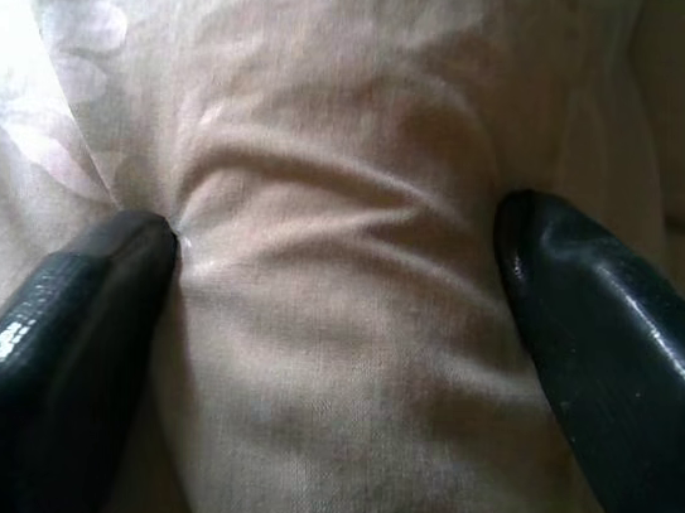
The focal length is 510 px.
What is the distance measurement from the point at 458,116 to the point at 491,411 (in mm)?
49

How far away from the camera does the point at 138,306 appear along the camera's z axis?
3.14 inches

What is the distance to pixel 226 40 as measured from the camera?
0.301 ft

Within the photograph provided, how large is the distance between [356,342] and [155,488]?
0.04 meters

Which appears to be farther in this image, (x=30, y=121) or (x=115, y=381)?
(x=30, y=121)

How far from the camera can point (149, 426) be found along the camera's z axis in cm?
8.0

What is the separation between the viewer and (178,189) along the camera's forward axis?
0.303ft

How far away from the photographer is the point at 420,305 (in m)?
0.08

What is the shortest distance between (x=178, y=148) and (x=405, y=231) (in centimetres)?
4.5

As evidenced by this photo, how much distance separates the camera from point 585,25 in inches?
4.26

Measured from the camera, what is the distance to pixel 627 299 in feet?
0.21

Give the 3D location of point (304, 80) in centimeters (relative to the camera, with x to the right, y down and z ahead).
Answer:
(-0.7, -3.1, 8.7)

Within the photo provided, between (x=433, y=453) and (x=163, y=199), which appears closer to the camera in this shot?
(x=433, y=453)

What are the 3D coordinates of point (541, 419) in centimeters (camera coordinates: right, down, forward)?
(3.0, 2.5, 7.8)

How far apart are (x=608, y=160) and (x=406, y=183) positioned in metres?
0.06

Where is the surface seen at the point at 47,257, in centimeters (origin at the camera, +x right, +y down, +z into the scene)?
(-4.4, 0.0, 7.3)

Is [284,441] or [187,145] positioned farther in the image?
[187,145]

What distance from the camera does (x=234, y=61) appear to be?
3.57 inches

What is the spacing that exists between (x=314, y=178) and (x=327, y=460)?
43 millimetres

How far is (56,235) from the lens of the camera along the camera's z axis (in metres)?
0.09

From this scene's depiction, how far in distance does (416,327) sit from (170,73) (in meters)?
0.07
